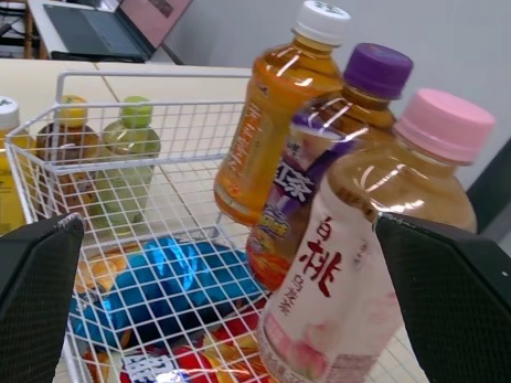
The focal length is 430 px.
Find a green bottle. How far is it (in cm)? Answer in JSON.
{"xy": [129, 139], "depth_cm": 42.7}
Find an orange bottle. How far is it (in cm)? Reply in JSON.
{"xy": [294, 73], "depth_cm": 27.6}
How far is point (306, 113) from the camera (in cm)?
24.2
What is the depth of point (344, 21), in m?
0.27
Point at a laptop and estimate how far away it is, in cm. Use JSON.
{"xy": [127, 34], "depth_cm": 117.1}
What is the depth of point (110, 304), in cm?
31.6
